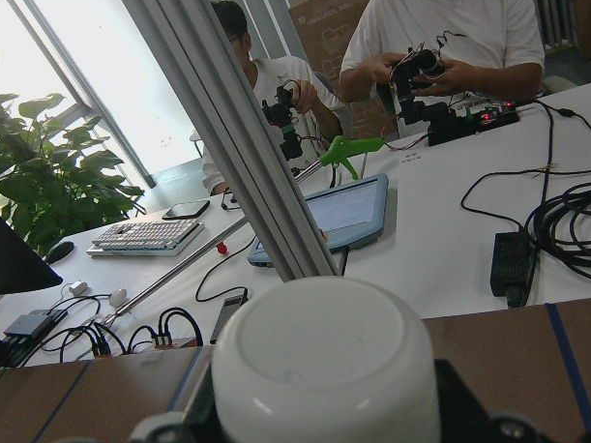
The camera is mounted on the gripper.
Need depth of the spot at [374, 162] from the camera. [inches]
44.0
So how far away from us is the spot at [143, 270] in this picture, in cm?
116.0
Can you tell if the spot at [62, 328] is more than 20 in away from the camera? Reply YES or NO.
YES.
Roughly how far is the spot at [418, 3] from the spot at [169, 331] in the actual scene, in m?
1.139
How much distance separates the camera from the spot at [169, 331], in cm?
87.0
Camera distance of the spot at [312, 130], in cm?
147.3
